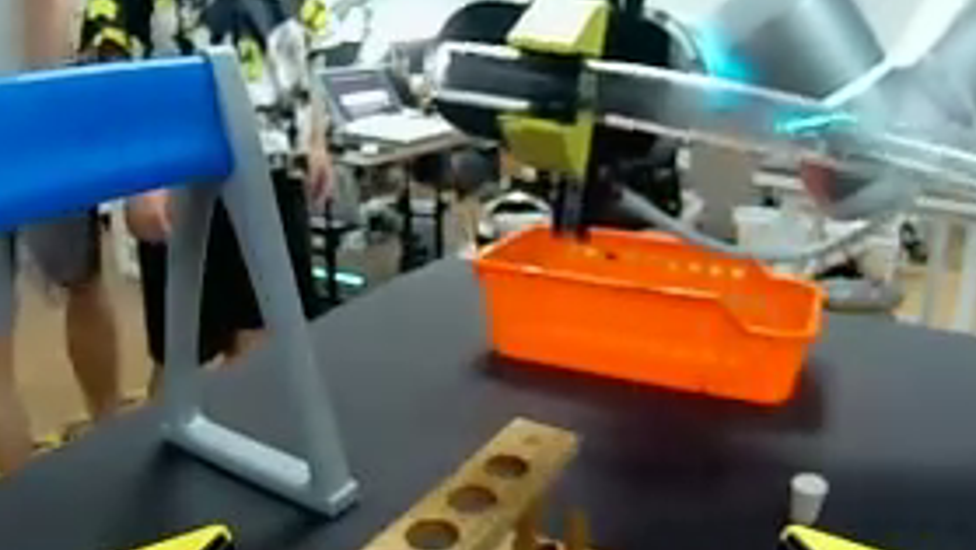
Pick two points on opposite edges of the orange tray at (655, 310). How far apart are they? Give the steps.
Actual size ≈ 27.6 cm
Edge pixels: (481, 275), (811, 341)
Size in the image = √((811 − 481)² + (341 − 275)²) = 337 px
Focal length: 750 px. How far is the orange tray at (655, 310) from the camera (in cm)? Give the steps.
Distance from the camera = focal length × actual size / size in the image = 750 × 27.6 / 337 = 61.4 cm
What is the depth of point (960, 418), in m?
0.525
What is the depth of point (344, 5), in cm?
354.5
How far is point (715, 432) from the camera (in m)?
0.528
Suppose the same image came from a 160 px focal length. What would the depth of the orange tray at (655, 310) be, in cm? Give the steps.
Distance from the camera = focal length × actual size / size in the image = 160 × 27.6 / 337 = 13.1 cm
